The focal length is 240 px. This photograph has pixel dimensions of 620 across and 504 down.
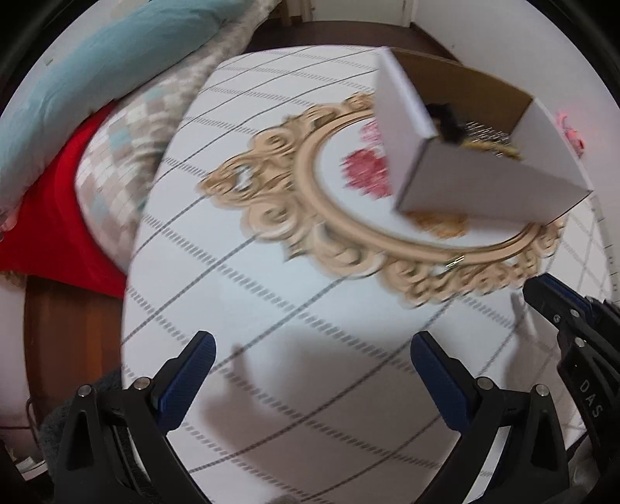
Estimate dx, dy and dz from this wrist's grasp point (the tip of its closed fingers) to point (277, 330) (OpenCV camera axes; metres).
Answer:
(-0.020, 0.004, 0.004)

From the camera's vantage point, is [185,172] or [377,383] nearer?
[377,383]

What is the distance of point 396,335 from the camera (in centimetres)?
12.9

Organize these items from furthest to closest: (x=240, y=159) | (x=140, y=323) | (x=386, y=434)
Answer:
(x=240, y=159) > (x=140, y=323) > (x=386, y=434)

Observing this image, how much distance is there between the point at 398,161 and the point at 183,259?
158mm

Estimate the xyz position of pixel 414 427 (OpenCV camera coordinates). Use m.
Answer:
(0.064, 0.101, 0.111)

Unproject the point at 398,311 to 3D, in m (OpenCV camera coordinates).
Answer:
(0.052, 0.028, 0.133)

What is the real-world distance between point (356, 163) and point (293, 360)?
0.469ft

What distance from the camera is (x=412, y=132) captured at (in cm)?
9.8

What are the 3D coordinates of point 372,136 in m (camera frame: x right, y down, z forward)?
(0.051, -0.106, 0.173)

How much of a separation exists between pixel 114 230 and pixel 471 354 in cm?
33.5

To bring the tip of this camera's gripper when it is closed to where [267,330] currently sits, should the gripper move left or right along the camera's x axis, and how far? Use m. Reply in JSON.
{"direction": "left", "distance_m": 0.026}

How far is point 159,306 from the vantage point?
0.14 metres

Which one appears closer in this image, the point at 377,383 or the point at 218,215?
the point at 377,383

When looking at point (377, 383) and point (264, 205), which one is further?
point (264, 205)

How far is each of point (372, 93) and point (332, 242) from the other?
175mm

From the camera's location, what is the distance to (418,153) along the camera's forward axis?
0.10m

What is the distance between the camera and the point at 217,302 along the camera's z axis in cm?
14.1

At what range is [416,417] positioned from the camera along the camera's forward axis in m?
0.11

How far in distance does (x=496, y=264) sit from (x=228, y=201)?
0.667 ft

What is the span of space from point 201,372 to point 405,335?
112mm

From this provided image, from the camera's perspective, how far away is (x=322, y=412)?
0.391 ft

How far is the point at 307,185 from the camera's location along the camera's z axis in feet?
0.53

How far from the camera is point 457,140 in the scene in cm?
14.5

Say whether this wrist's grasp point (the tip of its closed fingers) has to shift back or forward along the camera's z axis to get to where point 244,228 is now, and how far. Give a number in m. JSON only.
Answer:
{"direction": "forward", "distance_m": 0.024}

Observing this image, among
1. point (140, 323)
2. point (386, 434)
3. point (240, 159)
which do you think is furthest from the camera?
point (240, 159)

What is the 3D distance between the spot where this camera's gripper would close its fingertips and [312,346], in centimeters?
1.3
